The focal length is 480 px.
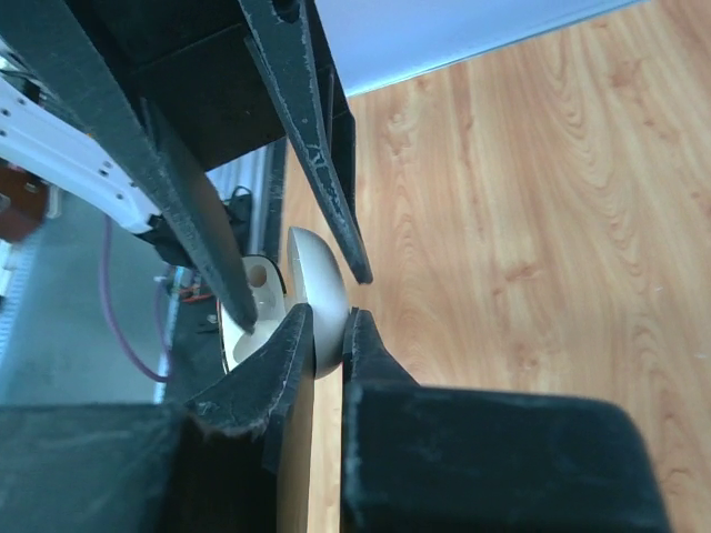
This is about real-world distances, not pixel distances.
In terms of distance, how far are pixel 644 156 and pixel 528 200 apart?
0.393ft

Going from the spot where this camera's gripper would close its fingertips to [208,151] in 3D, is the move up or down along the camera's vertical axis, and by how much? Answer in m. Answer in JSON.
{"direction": "up", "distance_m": 0.062}

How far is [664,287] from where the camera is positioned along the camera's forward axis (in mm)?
431

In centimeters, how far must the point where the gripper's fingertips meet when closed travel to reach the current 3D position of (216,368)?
46.5

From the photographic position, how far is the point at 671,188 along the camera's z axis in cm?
46.5

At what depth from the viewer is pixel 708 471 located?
36.5 cm

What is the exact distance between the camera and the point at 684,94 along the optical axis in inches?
19.70

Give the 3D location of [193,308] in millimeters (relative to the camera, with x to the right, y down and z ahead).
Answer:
(-215, 55, 628)

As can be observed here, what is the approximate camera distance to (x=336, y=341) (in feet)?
0.36

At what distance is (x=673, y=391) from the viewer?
0.39 m

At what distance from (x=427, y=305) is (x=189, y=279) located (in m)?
0.34

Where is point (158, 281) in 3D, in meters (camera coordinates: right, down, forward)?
(-0.281, 0.021, 0.671)

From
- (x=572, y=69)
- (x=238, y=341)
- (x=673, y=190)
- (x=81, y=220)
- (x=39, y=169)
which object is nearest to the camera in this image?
(x=238, y=341)

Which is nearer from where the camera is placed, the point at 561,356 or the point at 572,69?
the point at 561,356

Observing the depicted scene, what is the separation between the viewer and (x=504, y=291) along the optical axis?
0.48 meters

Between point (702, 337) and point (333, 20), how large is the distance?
1.900 ft

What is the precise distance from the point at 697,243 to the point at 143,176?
0.48 m

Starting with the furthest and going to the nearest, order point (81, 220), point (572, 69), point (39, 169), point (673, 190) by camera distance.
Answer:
1. point (81, 220)
2. point (572, 69)
3. point (673, 190)
4. point (39, 169)

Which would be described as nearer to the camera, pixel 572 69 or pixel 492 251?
pixel 492 251

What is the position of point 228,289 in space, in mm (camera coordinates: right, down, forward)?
(-37, 7, 138)

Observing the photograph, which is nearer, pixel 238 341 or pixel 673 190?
pixel 238 341

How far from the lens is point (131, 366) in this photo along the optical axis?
62.9 cm

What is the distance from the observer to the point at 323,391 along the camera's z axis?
0.272ft

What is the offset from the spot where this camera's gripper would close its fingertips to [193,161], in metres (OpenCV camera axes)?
(-0.045, -0.052, 0.010)

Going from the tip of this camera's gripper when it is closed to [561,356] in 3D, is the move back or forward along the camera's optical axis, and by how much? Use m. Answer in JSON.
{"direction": "forward", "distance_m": 0.289}

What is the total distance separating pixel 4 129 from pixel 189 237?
385mm

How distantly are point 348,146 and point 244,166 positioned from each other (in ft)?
1.88
